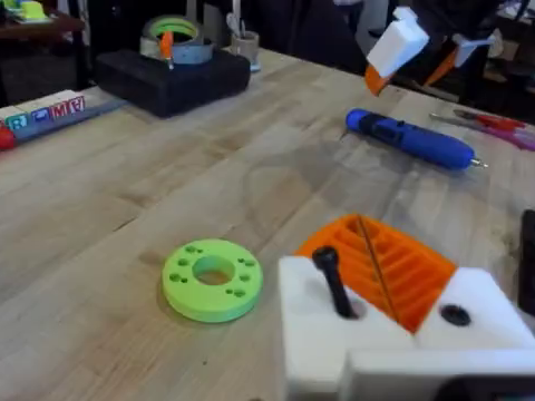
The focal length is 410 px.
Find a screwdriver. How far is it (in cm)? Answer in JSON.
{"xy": [430, 145], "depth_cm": 61.5}
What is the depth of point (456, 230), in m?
0.50
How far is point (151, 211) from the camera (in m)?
0.45
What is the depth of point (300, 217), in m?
0.48
